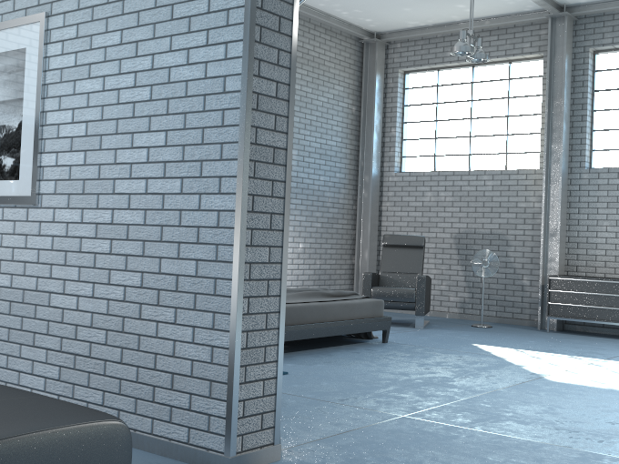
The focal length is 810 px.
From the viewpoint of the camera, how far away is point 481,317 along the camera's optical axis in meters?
9.89

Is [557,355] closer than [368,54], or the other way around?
[557,355]

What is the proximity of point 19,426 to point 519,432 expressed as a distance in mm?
2647

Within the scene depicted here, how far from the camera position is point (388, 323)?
7.87 meters

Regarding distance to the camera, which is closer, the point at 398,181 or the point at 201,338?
the point at 201,338

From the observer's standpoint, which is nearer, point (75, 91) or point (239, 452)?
point (239, 452)

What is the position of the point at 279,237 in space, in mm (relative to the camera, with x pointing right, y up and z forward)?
(-129, -22, 3559)

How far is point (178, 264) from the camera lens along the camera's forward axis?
141 inches

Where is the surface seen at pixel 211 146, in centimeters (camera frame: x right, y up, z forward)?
(-42, 37, 349)

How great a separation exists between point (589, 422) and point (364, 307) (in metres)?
3.27

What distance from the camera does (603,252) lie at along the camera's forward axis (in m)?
9.63

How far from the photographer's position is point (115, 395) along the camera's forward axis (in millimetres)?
3829

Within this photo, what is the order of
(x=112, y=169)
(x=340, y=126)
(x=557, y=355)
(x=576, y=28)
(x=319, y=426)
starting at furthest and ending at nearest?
(x=340, y=126)
(x=576, y=28)
(x=557, y=355)
(x=319, y=426)
(x=112, y=169)

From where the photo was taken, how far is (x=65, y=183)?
13.6 feet

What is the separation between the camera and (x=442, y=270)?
1102 centimetres

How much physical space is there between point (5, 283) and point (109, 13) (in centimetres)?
158

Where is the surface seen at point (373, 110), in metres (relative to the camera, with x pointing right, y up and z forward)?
(0.92, 1.73, 11.47)

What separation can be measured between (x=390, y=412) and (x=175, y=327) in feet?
5.37

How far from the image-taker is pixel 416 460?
3.65 meters

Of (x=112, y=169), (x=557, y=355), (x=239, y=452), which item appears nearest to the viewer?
(x=239, y=452)

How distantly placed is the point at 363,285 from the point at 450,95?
3.36m

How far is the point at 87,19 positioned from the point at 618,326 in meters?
7.56

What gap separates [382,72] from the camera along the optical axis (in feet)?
38.0
